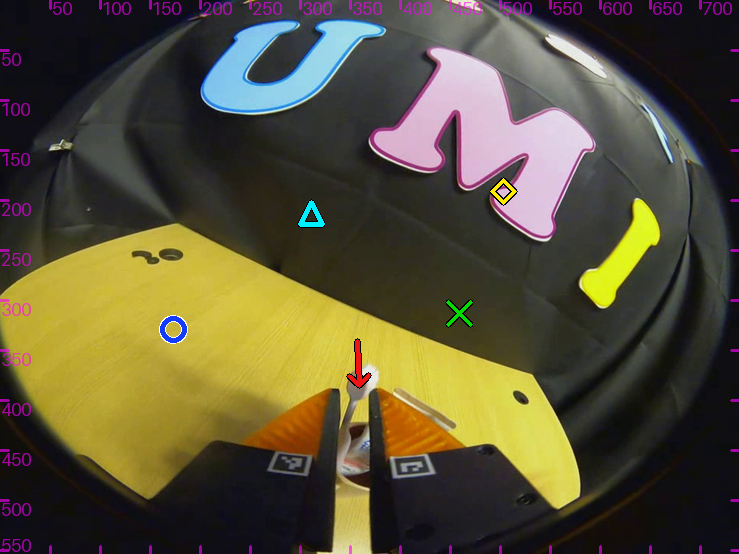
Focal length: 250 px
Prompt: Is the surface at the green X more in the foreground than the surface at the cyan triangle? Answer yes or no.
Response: no

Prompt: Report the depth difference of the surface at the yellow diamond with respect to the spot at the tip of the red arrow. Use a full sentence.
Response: The front-to-back separation from the spot at the tip of the red arrow back to the surface at the yellow diamond is 21 cm.

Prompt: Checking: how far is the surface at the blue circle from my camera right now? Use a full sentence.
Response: In this image, the depth of the surface at the blue circle is roughly 25 cm.

